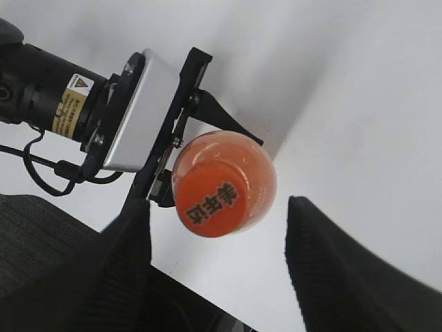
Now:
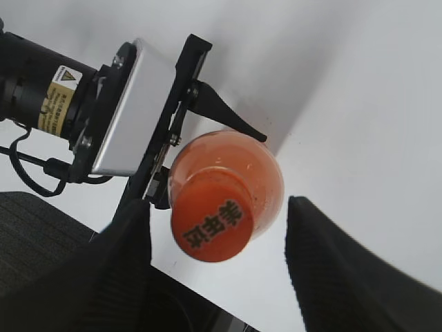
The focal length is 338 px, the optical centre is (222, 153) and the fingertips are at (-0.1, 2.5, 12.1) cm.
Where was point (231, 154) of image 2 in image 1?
[229, 149]
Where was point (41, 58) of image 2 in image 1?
[57, 67]
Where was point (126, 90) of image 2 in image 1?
[135, 94]
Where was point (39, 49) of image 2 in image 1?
[55, 59]
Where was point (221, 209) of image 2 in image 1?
[219, 190]
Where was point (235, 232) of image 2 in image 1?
[230, 210]
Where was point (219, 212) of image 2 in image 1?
[217, 193]
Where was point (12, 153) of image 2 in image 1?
[26, 155]
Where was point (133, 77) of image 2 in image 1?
[142, 83]
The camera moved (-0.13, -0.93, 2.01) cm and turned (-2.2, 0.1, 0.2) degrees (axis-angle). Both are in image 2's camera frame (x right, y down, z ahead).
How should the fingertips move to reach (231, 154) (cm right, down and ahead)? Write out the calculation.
Match in image 1: (229, 149)
Lens distortion: small
Without the rotation = (229, 149) rotated by (2.2, -0.1, -0.2) degrees = (228, 136)
Disparity in y = 136 - 154 = -18 px
Pixels from centre = 136 - 153 = -17 px
Depth = (focal length * move down - pixels from centre * move ahead) / disparity = (338 * (-0.93) - (-17) * 2.01) / (-18) = (-314.34 - (-34.17)) / (-18) = -280.17 / (-18) = 15.6 cm
Right of the camera = (x - centre x) * depth / focal length = (231 - 222) * 15.6 / 338 = 0.4 cm
Down from the camera = (y - centre y) * depth / focal length = (154 - 153) * 15.6 / 338 = 0.0 cm
From the fingertips = (right, down, depth) - fingertips = (0.4, 0.0, 15.6) - (-0.1, 2.5, 12.1) = (0.5, -2.5, 3.5) cm
If I closed now, would that point be between the fingertips? no
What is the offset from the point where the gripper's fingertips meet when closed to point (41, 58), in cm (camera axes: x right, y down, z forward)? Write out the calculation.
Match in image 1: (57, 67)
Lens distortion: small
Without the rotation = (57, 67) rotated by (2.2, -0.1, -0.2) degrees = (54, 54)
Disparity in x = 54 - 41 = 13 px
Pixels from centre = 54 - 222 = -168 px
Depth = (focal length * move right - pixels from centre * move ahead) / disparity = (338 * (-0.13) - (-168) * 2.01) / 13 = (-43.94 - (-337.68)) / 13 = 293.74 / 13 = 22.6 cm
Right of the camera = (x - centre x) * depth / focal length = (41 - 222) * 22.6 / 338 = -12.1 cm
Down from the camera = (y - centre y) * depth / focal length = (58 - 153) * 22.6 / 338 = -6.4 cm
From the fingertips = (right, down, depth) - fingertips = (-12.1, -6.4, 22.6) - (-0.1, 2.5, 12.1) = (-12.0, -8.9, 10.5) cm
If I closed now, would that point be between the fingertips? no
